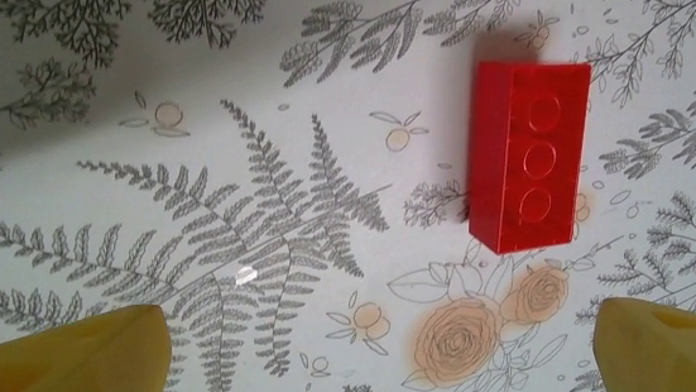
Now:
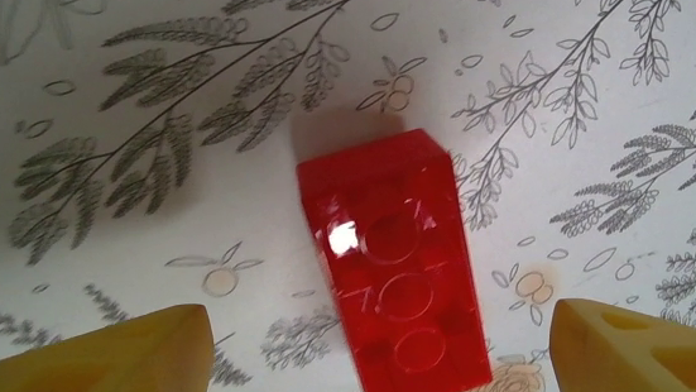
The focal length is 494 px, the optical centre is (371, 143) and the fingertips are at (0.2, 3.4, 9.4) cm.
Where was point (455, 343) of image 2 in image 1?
[557, 205]
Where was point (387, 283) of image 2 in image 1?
[532, 145]
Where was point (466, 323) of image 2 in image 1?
[567, 191]
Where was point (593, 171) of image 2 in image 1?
[629, 128]
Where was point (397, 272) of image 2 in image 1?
[540, 139]
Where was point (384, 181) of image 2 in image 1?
[551, 72]
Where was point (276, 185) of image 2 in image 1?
[455, 77]
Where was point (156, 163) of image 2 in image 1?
[391, 37]
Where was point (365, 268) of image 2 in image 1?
[522, 131]
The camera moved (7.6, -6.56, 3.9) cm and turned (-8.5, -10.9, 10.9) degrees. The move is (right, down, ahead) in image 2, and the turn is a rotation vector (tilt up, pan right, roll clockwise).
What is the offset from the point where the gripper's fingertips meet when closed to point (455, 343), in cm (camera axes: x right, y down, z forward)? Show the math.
Match in image 1: (557, 205)
Lens distortion: small
Corrected for the turn = (557, 205) rotated by (8.5, 10.9, -10.9) degrees = (675, 85)
Parallax in y = 85 − 343 = -258 px
Pixels from centre = 85 − 143 = -58 px
Depth = (focal length × move down − pixels from centre × move ahead) / parallax = (494 × (-6.56) − (-58) × 3.9) / (-258) = (-3240.64 − (-226.2)) / (-258) = -3014.44 / (-258) = 11.7 cm
Right of the camera = (x − centre x) × depth / focal length = (455 − 371) × 11.7 / 494 = 2.0 cm
Down from the camera = (y − centre y) × depth / focal length = (343 − 143) × 11.7 / 494 = 4.7 cm
From the fingertips = (right, down, depth) − fingertips = (2.0, 4.7, 11.7) − (0.2, 3.4, 9.4) = (1.8, 1.3, 2.3) cm
Between the fingers? no
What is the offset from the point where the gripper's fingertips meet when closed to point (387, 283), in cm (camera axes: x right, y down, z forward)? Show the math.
Match in image 1: (532, 145)
Lens distortion: small
Corrected for the turn = (532, 145) rotated by (8.5, 10.9, -10.9) degrees = (637, 25)
Parallax in y = 25 − 283 = -258 px
Pixels from centre = 25 − 143 = -118 px
Depth = (focal length × move down − pixels from centre × move ahead) / parallax = (494 × (-6.56) − (-118) × 3.9) / (-258) = (-3240.64 − (-460.2)) / (-258) = -2780.44 / (-258) = 10.8 cm
Right of the camera = (x − centre x) × depth / focal length = (387 − 371) × 10.8 / 494 = 0.3 cm
Down from the camera = (y − centre y) × depth / focal length = (283 − 143) × 10.8 / 494 = 3.1 cm
From the fingertips = (right, down, depth) − fingertips = (0.3, 3.1, 10.8) − (0.2, 3.4, 9.4) = (0.1, -0.3, 1.4) cm
Between the fingers? maybe
